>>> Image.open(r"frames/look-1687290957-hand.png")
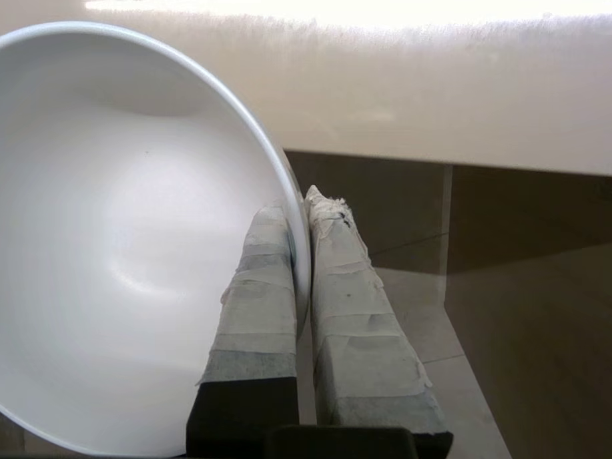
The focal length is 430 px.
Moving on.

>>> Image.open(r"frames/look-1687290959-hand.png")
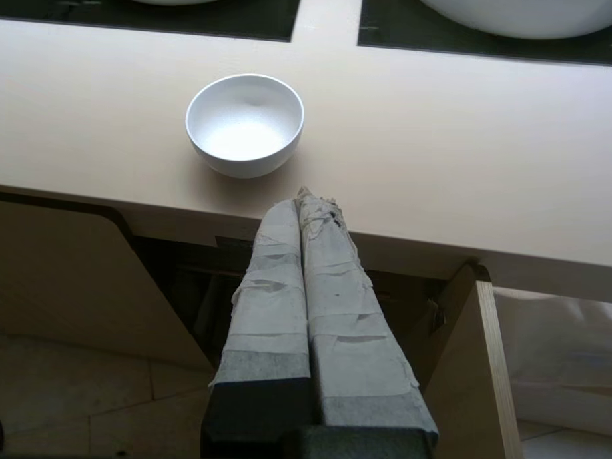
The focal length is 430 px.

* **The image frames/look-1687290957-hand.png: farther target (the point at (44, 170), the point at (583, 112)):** The point at (583, 112).
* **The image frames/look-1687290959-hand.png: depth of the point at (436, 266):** 46 centimeters.
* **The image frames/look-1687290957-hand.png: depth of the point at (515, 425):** 59 centimeters.
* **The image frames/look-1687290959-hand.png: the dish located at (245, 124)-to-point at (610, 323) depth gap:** 26 centimeters.
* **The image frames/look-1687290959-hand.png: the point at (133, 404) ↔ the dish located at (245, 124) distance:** 106 centimeters.
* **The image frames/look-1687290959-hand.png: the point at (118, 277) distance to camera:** 62 centimeters.
